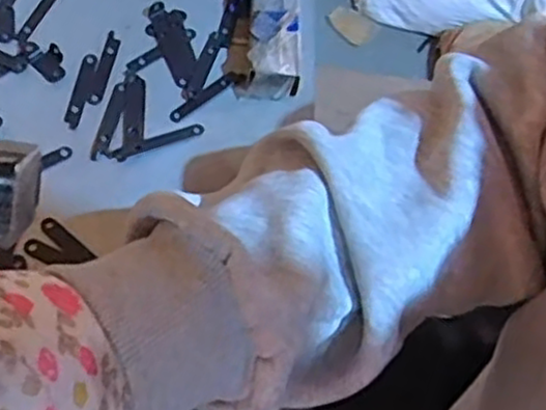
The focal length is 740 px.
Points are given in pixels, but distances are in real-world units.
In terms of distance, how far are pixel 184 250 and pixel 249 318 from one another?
0.118 ft

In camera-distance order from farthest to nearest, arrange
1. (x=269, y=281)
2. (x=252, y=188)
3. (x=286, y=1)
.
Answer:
(x=286, y=1)
(x=252, y=188)
(x=269, y=281)

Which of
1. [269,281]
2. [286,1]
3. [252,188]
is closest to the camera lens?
[269,281]

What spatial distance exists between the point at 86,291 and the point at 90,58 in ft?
0.67

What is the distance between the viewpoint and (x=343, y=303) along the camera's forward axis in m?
0.31

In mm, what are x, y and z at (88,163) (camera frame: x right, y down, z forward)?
(-100, -22, 393)

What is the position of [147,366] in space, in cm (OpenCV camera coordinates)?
(-4.3, 5.4, 25.8)

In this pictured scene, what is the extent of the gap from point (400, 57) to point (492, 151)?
4.312 feet

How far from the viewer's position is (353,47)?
5.289 feet

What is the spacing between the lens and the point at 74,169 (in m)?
0.39

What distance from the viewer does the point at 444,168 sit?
1.008ft

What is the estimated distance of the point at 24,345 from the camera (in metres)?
0.23

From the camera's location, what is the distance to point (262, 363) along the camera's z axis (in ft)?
0.93

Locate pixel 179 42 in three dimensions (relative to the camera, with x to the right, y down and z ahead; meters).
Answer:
(-0.057, -0.099, 0.442)

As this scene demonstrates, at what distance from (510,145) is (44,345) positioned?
0.657ft

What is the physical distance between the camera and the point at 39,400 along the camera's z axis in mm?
230

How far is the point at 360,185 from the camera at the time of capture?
1.009ft

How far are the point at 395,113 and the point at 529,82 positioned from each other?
5.7 centimetres

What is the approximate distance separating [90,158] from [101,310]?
154 mm

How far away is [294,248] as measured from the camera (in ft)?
0.94

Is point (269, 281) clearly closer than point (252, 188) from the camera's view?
Yes
